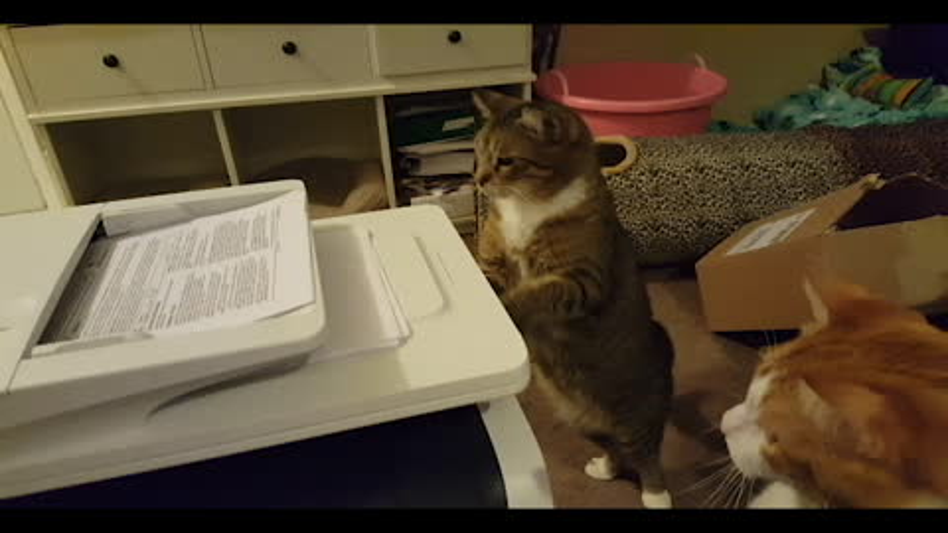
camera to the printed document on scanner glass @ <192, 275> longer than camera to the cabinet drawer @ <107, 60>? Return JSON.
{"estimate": false}

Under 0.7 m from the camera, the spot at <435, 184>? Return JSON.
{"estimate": false}

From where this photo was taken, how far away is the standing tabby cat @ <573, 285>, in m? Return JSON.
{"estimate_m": 0.875}

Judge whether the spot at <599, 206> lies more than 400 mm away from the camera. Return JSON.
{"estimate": true}

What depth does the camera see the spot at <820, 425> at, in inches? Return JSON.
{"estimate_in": 23.6}

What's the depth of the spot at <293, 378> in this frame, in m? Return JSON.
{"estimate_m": 0.614}

